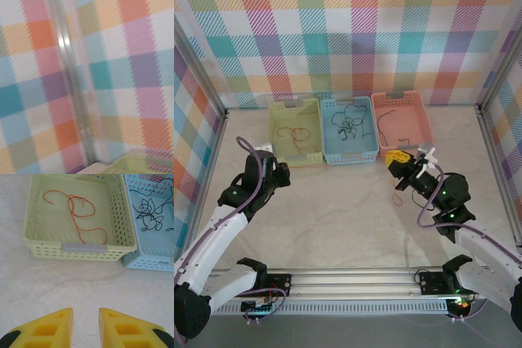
Estimate how far from the lens the spot at (70, 39) is. No need to be exact.
Approx. 0.92 m.

How far is the spot at (66, 169) from me, looking through this camera? No need to be exact.
Approx. 0.92 m.

how far is it the spot at (70, 39) to the spot at (26, 91)
No need to be exact.
Approx. 0.24 m.

distance camera the spot at (26, 91)
No need to be exact.
Approx. 0.84 m.

From where this photo was taken, how far away is the spot at (163, 45)? No need to be exact.
Approx. 0.65 m.

depth of the spot at (28, 55)
No need to be exact.
Approx. 0.85 m.

Quick sanity check: the spot at (9, 51) more than 0.6 m out from the camera?
Yes.

